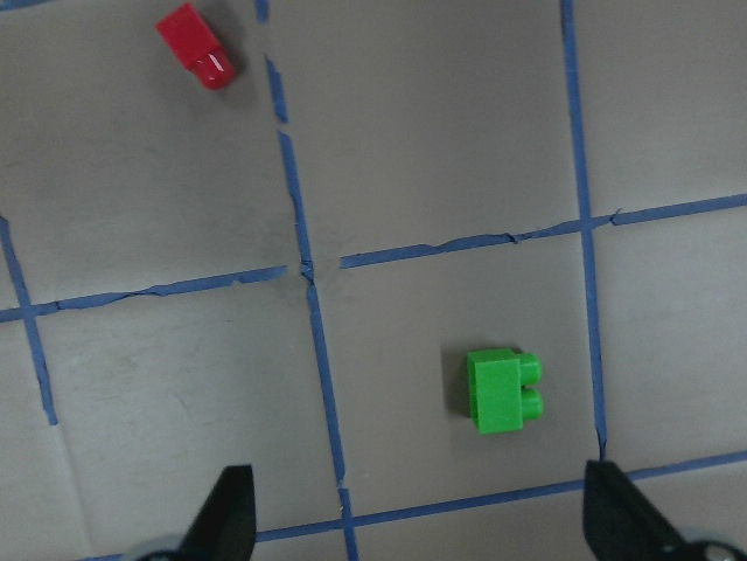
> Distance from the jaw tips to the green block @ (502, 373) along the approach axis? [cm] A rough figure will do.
28 centimetres
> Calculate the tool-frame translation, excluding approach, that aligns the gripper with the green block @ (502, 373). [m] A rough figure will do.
right by 0.09 metres, down by 0.05 metres
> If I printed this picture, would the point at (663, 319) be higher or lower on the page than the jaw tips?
higher
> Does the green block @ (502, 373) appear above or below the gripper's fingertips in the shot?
above
